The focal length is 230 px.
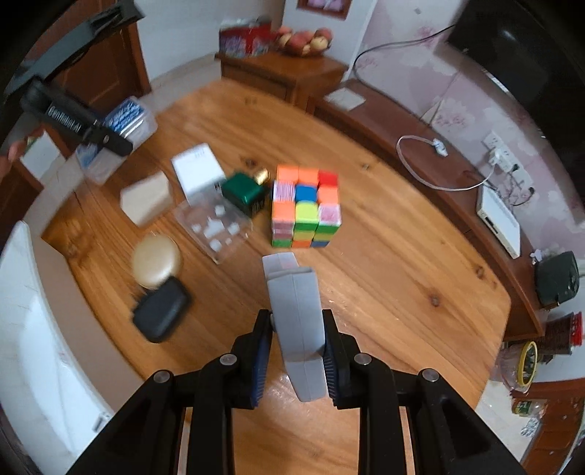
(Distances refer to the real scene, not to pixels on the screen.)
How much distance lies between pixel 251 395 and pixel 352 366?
0.122 ft

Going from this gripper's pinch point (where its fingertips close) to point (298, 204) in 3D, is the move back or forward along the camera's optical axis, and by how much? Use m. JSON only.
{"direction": "forward", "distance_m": 0.041}

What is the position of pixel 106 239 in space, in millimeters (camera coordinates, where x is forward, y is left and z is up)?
(188, 213, 22)

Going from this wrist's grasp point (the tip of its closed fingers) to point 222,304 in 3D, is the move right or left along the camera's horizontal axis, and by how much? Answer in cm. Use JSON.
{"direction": "left", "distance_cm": 6.7}

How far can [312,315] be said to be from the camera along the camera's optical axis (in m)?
0.087

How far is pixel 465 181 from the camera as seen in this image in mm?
739

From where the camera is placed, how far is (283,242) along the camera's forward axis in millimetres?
205

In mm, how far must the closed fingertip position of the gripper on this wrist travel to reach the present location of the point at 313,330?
42

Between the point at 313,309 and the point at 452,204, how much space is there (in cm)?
87.5

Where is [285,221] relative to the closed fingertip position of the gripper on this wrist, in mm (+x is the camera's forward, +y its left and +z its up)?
(38, 9, 63)

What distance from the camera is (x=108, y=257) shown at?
183 mm

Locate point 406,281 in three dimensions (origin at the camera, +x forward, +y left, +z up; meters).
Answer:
(0.223, -0.120, -0.026)

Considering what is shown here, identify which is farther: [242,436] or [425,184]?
[425,184]

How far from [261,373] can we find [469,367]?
0.286 m

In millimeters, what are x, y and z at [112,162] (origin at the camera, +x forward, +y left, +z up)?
(142, 168, 88)

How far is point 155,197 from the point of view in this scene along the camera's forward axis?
0.612 ft

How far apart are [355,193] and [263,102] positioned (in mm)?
206

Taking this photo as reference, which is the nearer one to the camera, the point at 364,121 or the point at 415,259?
the point at 415,259

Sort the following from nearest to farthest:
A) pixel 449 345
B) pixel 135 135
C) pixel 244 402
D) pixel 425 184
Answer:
pixel 244 402
pixel 135 135
pixel 449 345
pixel 425 184

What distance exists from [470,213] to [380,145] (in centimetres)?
44.5

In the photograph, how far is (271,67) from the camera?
0.628 m

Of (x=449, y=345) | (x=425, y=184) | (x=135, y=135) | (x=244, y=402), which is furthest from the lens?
(x=425, y=184)

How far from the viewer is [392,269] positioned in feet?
0.740

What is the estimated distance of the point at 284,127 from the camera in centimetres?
26.9

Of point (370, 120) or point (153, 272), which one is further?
point (370, 120)

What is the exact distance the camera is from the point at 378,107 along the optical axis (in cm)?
80.2

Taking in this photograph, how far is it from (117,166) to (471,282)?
43.4 centimetres
